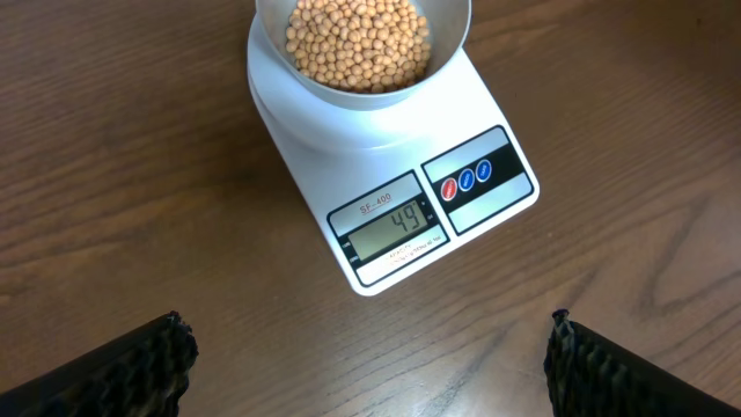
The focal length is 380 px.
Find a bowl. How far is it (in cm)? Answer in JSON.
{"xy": [454, 22], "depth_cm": 22.3}
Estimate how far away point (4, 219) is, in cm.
24.9
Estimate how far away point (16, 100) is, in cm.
26.4
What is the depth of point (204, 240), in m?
0.26
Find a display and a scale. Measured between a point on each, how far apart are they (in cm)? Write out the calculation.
Display: at (402, 224), depth: about 25.4 cm
Scale: at (412, 174), depth: about 25.6 cm
Offset in the image plane: about 3.4 cm
Depth offset = 25.6 - 25.4 = 0.2 cm
Distance = sqrt(offset in the image plane^2 + depth offset^2) = sqrt(3.4^2 + 0.2^2) = 3.4 cm
